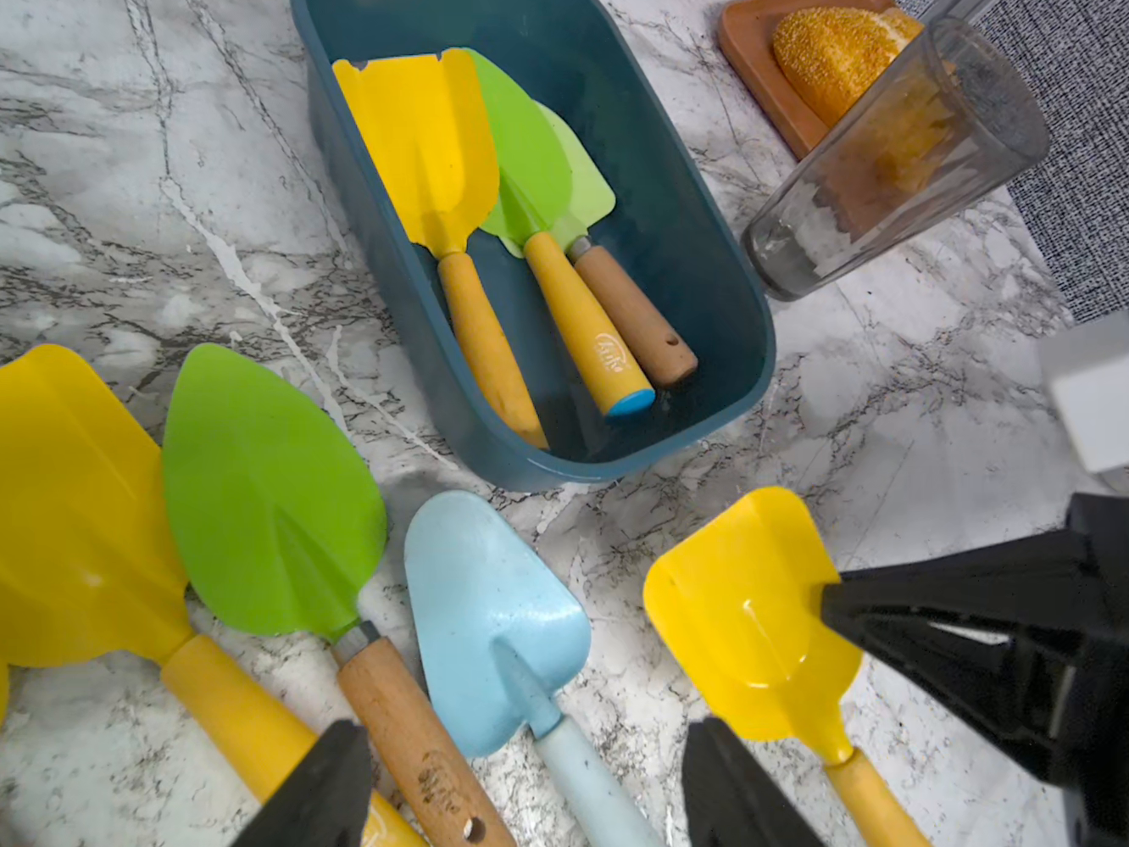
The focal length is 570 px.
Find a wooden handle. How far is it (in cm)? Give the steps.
Position in the image: (632, 318)
Edges: (589, 245), (681, 380)
Apparent size = √((681 - 589)² + (380 - 245)²) = 163 px
Real size ≈ 8.2 cm
Distance = focal length × real size / apparent size = 570 × 8.2 / 163 = 28.7 cm
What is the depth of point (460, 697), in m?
0.211
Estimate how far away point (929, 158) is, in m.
0.272
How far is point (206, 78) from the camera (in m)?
0.259
